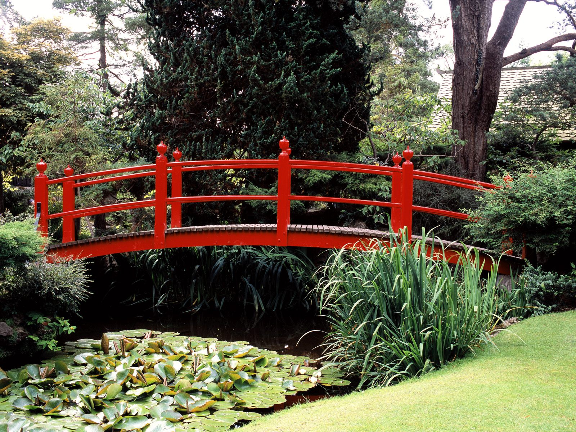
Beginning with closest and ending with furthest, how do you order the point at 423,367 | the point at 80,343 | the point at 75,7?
the point at 423,367
the point at 80,343
the point at 75,7

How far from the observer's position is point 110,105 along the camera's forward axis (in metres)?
9.73

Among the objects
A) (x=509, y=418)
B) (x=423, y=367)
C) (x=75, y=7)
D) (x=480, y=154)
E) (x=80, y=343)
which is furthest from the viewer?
(x=75, y=7)

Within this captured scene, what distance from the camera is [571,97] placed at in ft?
30.9

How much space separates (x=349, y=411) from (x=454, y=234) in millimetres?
5557

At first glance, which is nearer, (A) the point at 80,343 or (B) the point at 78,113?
(A) the point at 80,343

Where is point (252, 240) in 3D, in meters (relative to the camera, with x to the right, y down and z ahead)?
(-0.46, 0.32, 6.66)

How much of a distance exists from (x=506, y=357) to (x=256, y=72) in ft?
18.7

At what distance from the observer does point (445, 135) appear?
29.8 ft

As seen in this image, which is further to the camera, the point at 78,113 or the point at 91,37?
the point at 91,37

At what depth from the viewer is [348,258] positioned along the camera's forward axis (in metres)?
6.57

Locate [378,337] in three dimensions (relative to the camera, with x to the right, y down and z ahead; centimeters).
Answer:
(79, 106, 451)

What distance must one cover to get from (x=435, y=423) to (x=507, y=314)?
271 cm

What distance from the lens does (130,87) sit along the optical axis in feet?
30.6

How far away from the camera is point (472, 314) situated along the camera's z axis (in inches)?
169

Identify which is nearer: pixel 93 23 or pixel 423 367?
pixel 423 367

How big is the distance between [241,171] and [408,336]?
5.16 m

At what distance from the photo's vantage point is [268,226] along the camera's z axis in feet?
21.6

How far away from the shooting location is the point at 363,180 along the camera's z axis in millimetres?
8375

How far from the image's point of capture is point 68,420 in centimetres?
373

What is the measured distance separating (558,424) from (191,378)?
2.86 meters

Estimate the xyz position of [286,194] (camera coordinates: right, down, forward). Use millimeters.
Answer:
(-25, -261, 6438)

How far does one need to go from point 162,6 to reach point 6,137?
4.77 meters
